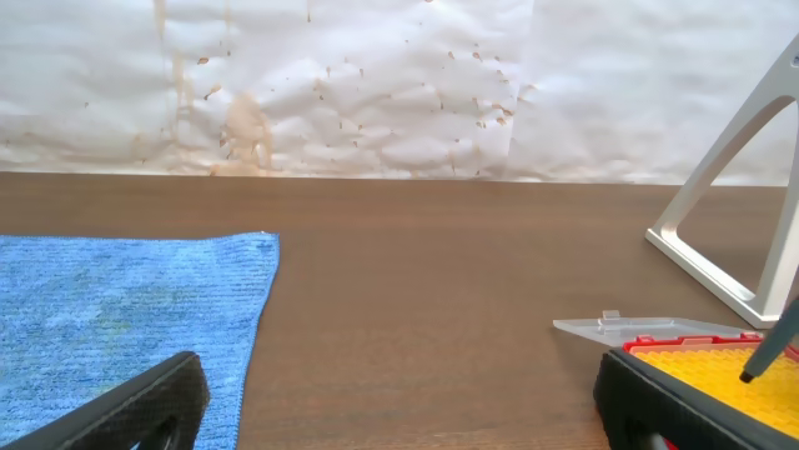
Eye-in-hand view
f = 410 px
### What's the horizontal offset of the yellow rack at x=718, y=376 from the tool tip in this view?
(A) left 0.226 meters (B) right 0.226 meters
B

### In the wrist cam view, is the yellow rack at x=718, y=376 up or down from where the gripper points, and by how much?
(A) up 0.151 meters (B) down 0.151 meters
B

### In gripper-forward terms, how far away is the yellow rack at x=718, y=376 from the tips?
(A) 0.154 meters (B) 0.270 meters
A

